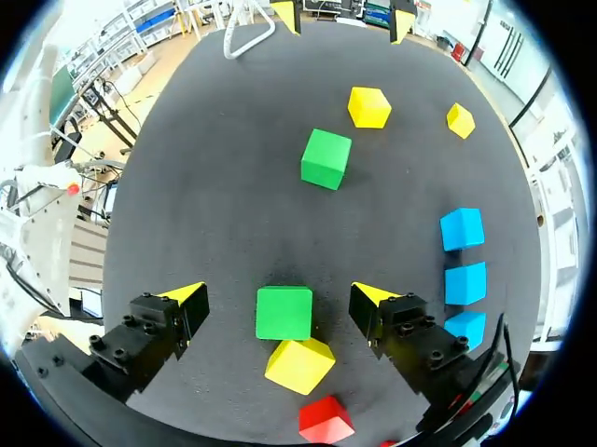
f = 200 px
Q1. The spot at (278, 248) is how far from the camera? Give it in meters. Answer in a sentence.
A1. The spot at (278, 248) is at a depth of 0.137 m.

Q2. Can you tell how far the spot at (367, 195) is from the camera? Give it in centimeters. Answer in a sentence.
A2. The camera sees the spot at (367, 195) at a depth of 14.5 cm.

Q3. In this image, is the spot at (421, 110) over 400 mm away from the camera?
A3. No

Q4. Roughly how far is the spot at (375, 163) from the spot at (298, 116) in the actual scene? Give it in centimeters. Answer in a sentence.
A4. The Euclidean distance from the spot at (375, 163) to the spot at (298, 116) measures 8.4 cm.

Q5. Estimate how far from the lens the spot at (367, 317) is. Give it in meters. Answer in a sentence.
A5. In this image, the depth of the spot at (367, 317) is roughly 0.077 m.

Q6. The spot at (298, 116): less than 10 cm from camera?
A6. No

